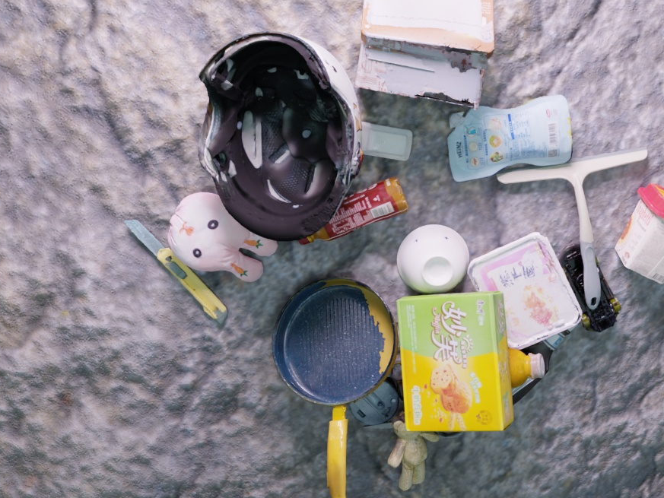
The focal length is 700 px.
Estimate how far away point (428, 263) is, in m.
1.07
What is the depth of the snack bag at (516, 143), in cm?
107.1
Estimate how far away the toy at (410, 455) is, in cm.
118.9
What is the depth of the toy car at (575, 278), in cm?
115.2
